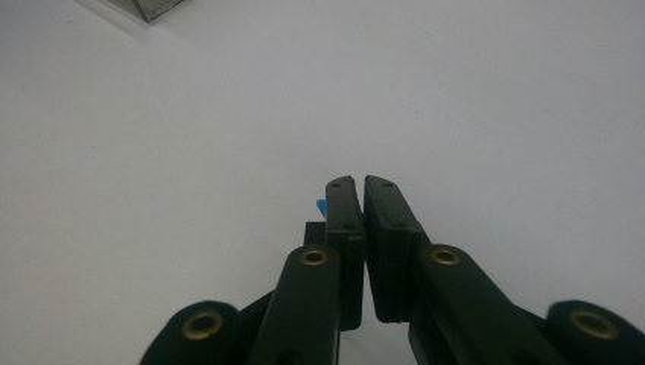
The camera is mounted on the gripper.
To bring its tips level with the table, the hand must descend 46mm.
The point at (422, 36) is 0mm above the table.
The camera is 145mm above the table.
